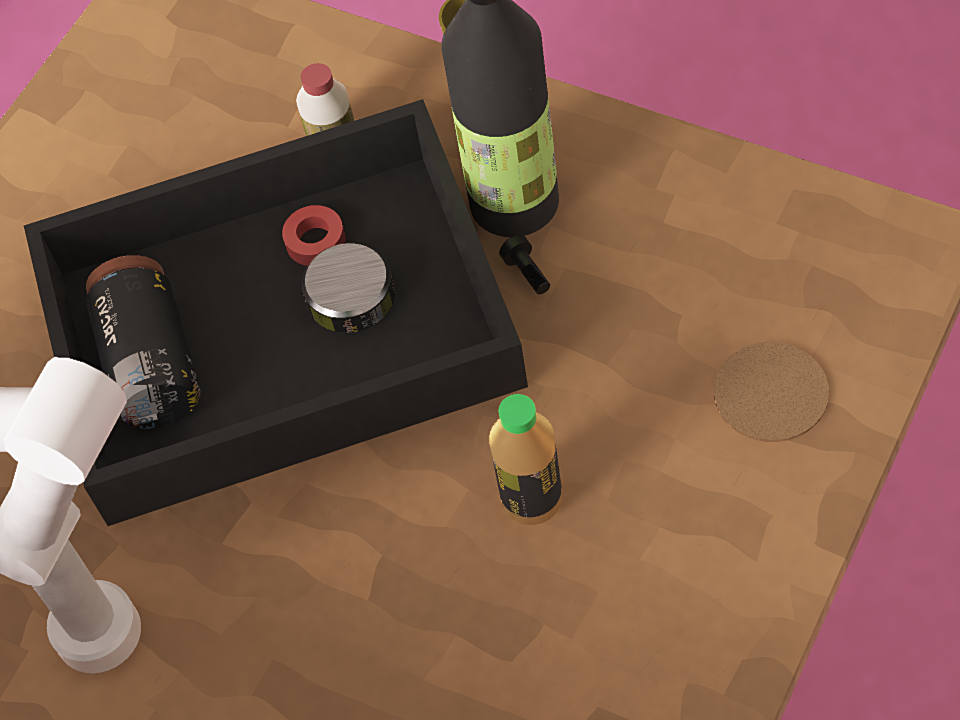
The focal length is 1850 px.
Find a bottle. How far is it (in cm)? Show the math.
Pixel: (525, 462)
Opposite edges: (494, 465), (556, 453)
Apparent size = sqrt((556 - 494)^2 + (465 - 453)^2) = 63 px
Actual size: about 5.2 cm
Distance = focal length * actual size / apparent size = 1850 * 5.2 / 63 = 152.7 cm
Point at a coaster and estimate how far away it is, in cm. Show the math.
Pixel: (771, 391)
Opposite edges: (714, 392), (828, 392)
Apparent size = 828 - 714 = 114 px
Actual size: about 10.1 cm
Distance = focal length * actual size / apparent size = 1850 * 10.1 / 114 = 163.9 cm
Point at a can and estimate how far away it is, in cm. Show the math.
Pixel: (348, 287)
Opposite edges: (337, 244), (359, 330)
Apparent size = sqrt((359 - 337)^2 + (330 - 244)^2) = 89 px
Actual size: about 8.8 cm
Distance = focal length * actual size / apparent size = 1850 * 8.8 / 89 = 182.9 cm
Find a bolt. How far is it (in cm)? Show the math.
Pixel: (521, 258)
Opposite edges: (508, 240), (546, 291)
Apparent size = sqrt((546 - 508)^2 + (291 - 240)^2) = 64 px
Actual size: about 6.3 cm
Distance = focal length * actual size / apparent size = 1850 * 6.3 / 64 = 182.1 cm
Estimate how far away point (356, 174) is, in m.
1.82
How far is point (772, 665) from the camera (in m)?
1.53
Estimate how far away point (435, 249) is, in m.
1.78
